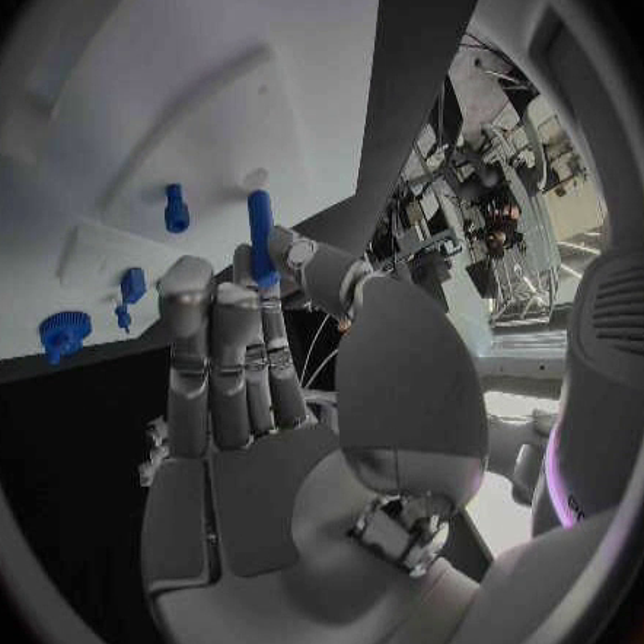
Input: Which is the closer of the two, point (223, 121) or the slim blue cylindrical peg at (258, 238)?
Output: The closer one is point (223, 121).
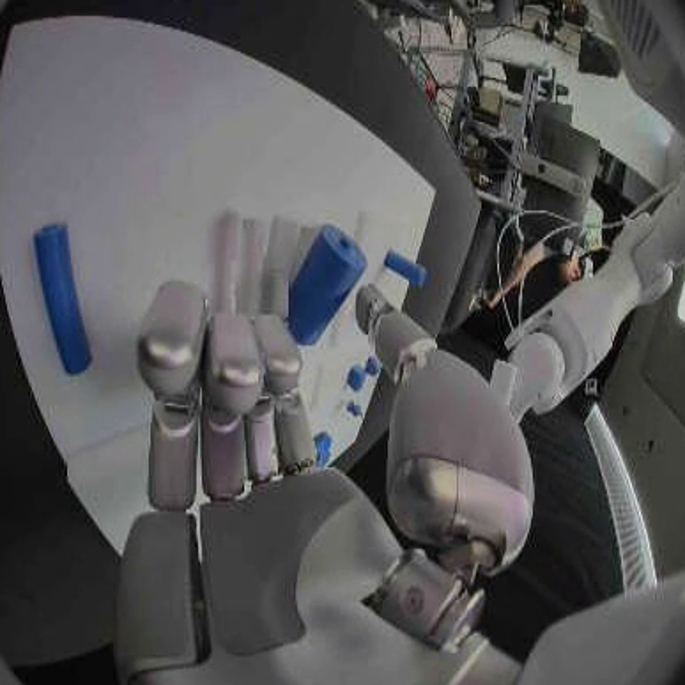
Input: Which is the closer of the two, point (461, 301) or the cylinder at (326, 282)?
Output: The closer one is the cylinder at (326, 282).
